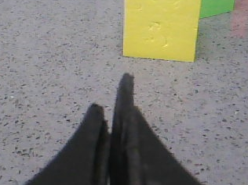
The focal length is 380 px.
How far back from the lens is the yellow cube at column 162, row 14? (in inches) 11.9 in
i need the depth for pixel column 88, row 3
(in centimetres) 43.8 cm
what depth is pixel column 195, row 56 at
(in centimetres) 32.9 cm
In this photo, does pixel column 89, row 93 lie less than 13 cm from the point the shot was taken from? no
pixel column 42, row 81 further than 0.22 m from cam yes
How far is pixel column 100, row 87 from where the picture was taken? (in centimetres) 28.5 cm
